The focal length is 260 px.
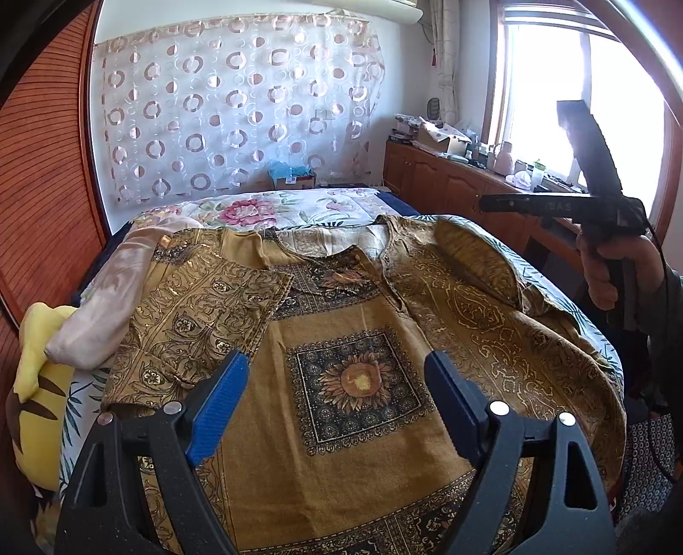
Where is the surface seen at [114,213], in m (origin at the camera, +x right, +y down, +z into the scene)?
(-1.719, -0.575, 1.461)

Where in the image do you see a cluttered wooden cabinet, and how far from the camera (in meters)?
(448, 175), 1.468 meters

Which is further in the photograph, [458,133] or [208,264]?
[458,133]

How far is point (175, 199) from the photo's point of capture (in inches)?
64.07

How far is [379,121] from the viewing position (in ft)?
5.914

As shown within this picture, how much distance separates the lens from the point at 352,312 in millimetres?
258

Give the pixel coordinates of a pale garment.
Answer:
(106, 299)

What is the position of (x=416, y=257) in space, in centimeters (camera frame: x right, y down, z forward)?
(11.0, -4.1, 34.3)

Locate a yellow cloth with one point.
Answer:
(38, 376)

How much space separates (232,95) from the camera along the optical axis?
1.350 meters

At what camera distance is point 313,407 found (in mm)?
177

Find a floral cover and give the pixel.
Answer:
[255,209]

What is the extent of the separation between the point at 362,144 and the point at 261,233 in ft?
6.212

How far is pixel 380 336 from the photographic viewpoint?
0.235 meters

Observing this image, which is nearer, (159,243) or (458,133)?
(159,243)

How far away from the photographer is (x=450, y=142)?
4.685 ft

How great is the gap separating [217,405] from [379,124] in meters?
2.244

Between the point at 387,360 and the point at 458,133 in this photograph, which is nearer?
the point at 387,360

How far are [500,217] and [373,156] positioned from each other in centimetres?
120.7

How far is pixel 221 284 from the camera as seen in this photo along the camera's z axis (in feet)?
0.884
